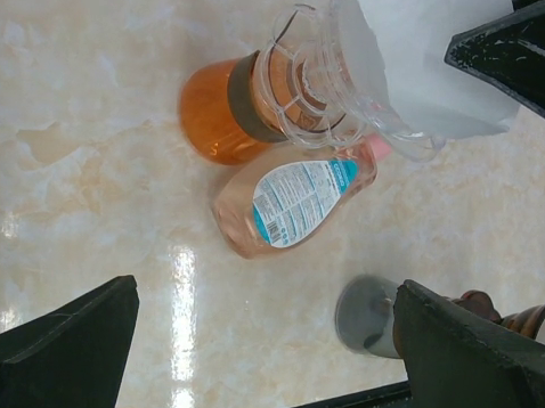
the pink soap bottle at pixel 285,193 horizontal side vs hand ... right
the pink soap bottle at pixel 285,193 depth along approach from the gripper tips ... 19.4cm
